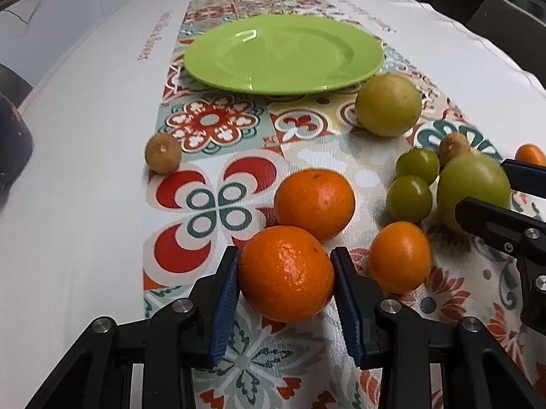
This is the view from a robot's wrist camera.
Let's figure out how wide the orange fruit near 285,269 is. Approx. 1.4 inches.
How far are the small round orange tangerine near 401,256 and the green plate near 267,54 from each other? Approx. 10.4 inches.
